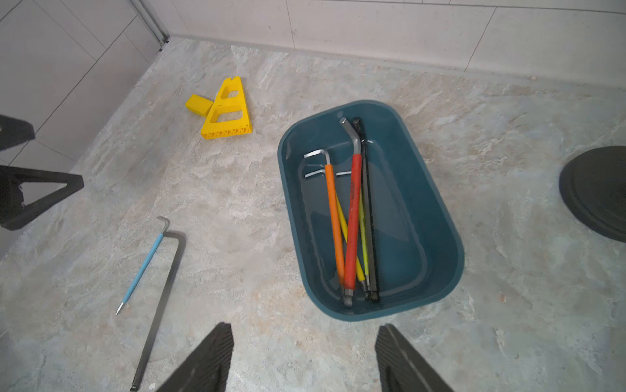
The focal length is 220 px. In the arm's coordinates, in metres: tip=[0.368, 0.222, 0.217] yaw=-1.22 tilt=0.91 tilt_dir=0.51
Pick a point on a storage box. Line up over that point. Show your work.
Storage box: at (288, 190)
Spot straight below the gripper: (338, 320)
Error right in the picture ≈ -0.051 m
Error up in the picture ≈ 0.137 m
Picture right, in the arm's axes = (cos(yaw), sin(yaw)) = (cos(-1.22), sin(-1.22)) = (0.344, -0.939)
Picture up, in the arm's axes = (-sin(yaw), cos(yaw)) = (0.939, 0.344)
Move = error right × picture right + error up × picture up = -0.051 × (0.344, -0.939) + 0.137 × (0.939, 0.344) = (0.111, 0.095) m
Target = tip + move = (0.368, 0.222) + (0.111, 0.095) = (0.479, 0.317) m
Length of the move = √(0.111² + 0.095²) = 0.146 m
Lined up to begin with (within 0.02 m)? 0.146 ≥ 0.02, so no
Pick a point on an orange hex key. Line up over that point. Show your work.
Orange hex key: at (334, 217)
Spot straight below the gripper: (338, 320)
Error right in the picture ≈ 0.002 m
Error up in the picture ≈ 0.120 m
Picture right, in the arm's axes = (cos(yaw), sin(yaw)) = (cos(-1.22), sin(-1.22)) = (0.344, -0.939)
Picture up, in the arm's axes = (-sin(yaw), cos(yaw)) = (0.939, 0.344)
Move = error right × picture right + error up × picture up = 0.002 × (0.344, -0.939) + 0.120 × (0.939, 0.344) = (0.113, 0.039) m
Target = tip + move = (0.368, 0.222) + (0.113, 0.039) = (0.481, 0.261) m
Length of the move = √(0.113² + 0.039²) = 0.120 m
Lined up to begin with (within 0.02 m)? 0.120 ≥ 0.02, so no
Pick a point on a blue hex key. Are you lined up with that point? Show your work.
Blue hex key: at (142, 270)
Spot straight below the gripper: (338, 320)
Error right in the picture ≈ -0.312 m
Error up in the picture ≈ 0.062 m
Picture right, in the arm's axes = (cos(yaw), sin(yaw)) = (cos(-1.22), sin(-1.22)) = (0.344, -0.939)
Picture up, in the arm's axes = (-sin(yaw), cos(yaw)) = (0.939, 0.344)
Move = error right × picture right + error up × picture up = -0.312 × (0.344, -0.939) + 0.062 × (0.939, 0.344) = (-0.049, 0.314) m
Target = tip + move = (0.368, 0.222) + (-0.049, 0.314) = (0.319, 0.536) m
Length of the move = √((-0.049)² + 0.314²) = 0.318 m
Lined up (within 0.02 m)? 0.318 ≥ 0.02, so no
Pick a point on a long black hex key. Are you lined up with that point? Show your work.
Long black hex key: at (162, 299)
Spot straight below the gripper: (338, 320)
Error right in the picture ≈ -0.261 m
Error up in the picture ≈ 0.023 m
Picture right, in the arm's axes = (cos(yaw), sin(yaw)) = (cos(-1.22), sin(-1.22)) = (0.344, -0.939)
Picture up, in the arm's axes = (-sin(yaw), cos(yaw)) = (0.939, 0.344)
Move = error right × picture right + error up × picture up = -0.261 × (0.344, -0.939) + 0.023 × (0.939, 0.344) = (-0.068, 0.253) m
Target = tip + move = (0.368, 0.222) + (-0.068, 0.253) = (0.300, 0.475) m
Length of the move = √((-0.068)² + 0.253²) = 0.262 m
Lined up (within 0.02 m)? 0.262 ≥ 0.02, so no
